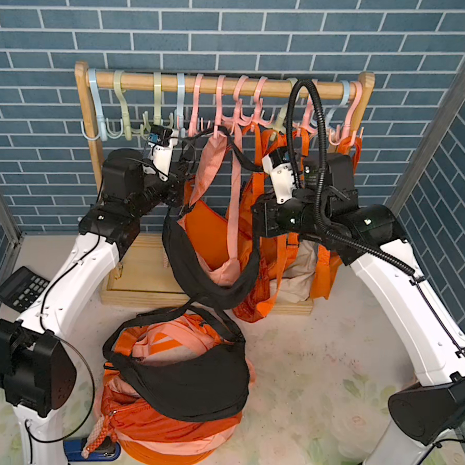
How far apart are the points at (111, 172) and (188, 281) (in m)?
0.405
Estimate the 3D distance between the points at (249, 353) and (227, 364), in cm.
16.0
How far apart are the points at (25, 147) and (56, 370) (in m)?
0.746
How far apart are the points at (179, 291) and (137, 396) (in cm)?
30.9
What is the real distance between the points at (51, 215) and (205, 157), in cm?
59.3
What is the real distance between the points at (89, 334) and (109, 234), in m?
0.494
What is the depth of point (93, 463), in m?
0.807
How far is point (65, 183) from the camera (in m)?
1.124
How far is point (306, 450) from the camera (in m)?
0.826
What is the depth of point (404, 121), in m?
0.975
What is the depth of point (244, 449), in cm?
82.7
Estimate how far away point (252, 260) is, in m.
0.808
